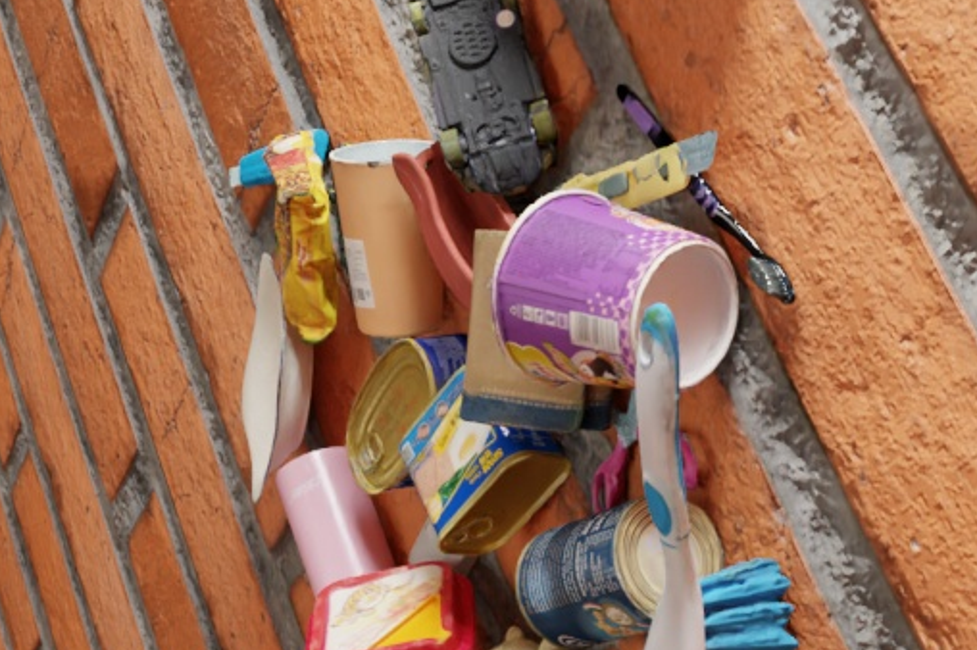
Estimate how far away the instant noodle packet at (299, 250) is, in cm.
129.4
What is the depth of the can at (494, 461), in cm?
113.2
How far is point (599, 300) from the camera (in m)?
0.905
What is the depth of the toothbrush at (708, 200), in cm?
95.4
